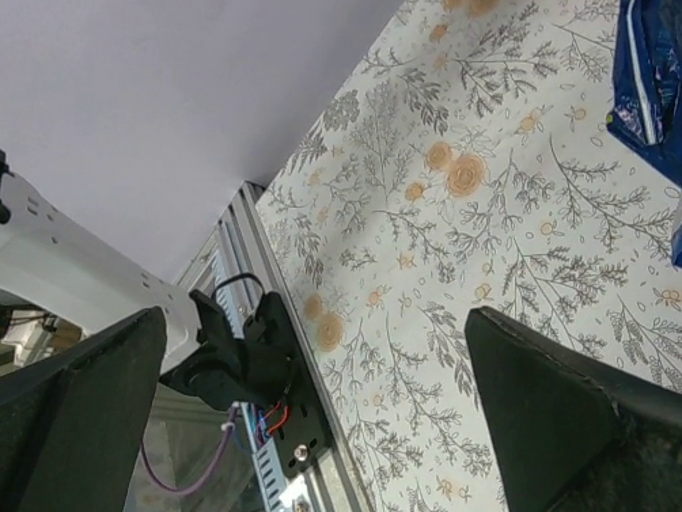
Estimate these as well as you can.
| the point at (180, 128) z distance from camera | 66.4 cm |
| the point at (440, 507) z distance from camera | 39.6 cm |
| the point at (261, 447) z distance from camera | 56.8 cm |
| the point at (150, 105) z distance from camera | 63.0 cm |
